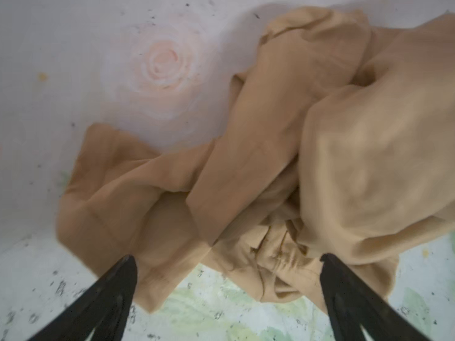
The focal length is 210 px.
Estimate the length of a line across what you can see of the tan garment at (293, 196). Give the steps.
Physical size ≈ 19.2 cm
Opposite edges: (292, 11), (295, 298)
Size in pixels = √((295 − 292)² + (298 − 11)²) = 287 px
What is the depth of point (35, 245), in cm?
14.5
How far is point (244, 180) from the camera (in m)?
0.108
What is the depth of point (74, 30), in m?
0.156
